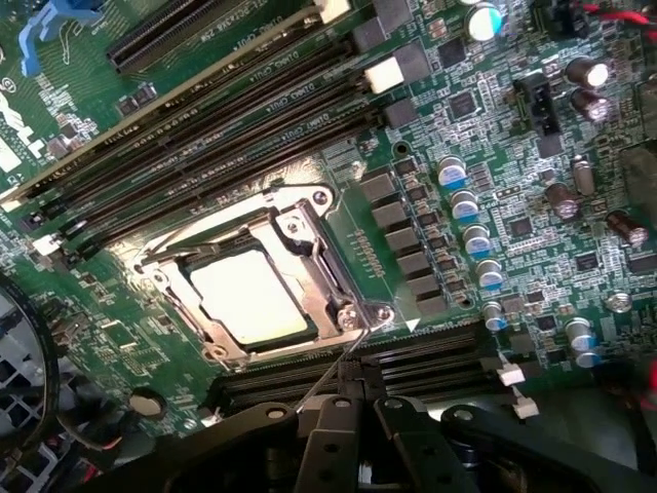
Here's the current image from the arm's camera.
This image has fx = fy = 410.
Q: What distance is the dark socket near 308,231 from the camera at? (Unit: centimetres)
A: 14.7
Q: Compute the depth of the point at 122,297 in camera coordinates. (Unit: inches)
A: 7.6
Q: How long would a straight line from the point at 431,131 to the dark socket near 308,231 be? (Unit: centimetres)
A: 5.4
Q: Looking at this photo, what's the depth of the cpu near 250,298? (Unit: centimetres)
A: 16.5
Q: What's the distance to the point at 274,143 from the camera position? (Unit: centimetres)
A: 13.5
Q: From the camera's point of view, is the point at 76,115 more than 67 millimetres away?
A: yes
